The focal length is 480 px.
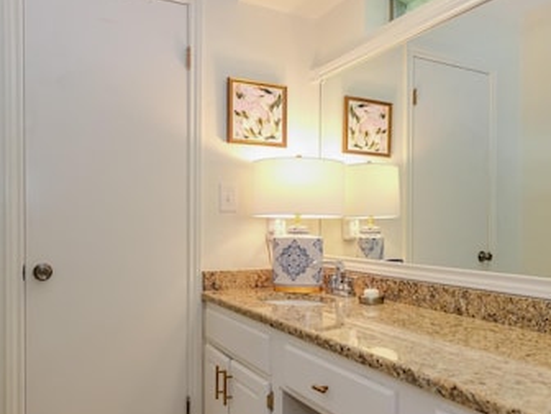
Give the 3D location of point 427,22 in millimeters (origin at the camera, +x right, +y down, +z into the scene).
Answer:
(556, -667, 1764)

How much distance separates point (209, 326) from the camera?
2107 mm

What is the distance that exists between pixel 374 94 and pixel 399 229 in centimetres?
60

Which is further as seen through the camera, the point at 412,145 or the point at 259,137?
the point at 259,137

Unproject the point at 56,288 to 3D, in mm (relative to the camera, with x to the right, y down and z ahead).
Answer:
(-856, 324, 1919)

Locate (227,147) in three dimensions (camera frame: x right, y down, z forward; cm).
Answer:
(-22, -27, 227)

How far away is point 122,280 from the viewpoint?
203 cm

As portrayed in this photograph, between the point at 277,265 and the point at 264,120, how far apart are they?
0.71 m

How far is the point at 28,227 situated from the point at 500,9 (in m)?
1.83

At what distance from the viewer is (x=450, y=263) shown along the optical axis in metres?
1.64

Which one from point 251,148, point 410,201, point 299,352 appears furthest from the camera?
point 251,148

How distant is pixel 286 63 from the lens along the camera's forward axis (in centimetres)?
243

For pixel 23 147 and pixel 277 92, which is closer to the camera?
pixel 23 147

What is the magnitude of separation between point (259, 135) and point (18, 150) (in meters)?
1.00

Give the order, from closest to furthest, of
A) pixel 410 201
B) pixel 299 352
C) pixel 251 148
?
pixel 299 352 < pixel 410 201 < pixel 251 148

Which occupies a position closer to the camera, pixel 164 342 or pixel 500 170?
pixel 500 170

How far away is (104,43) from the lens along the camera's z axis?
205 cm

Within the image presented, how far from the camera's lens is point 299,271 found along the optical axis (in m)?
2.08

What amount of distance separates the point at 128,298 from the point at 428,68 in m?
1.52

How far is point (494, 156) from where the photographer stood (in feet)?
5.01

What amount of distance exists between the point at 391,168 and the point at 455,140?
339mm

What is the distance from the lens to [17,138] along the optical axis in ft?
6.17

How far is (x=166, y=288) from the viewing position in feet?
6.94
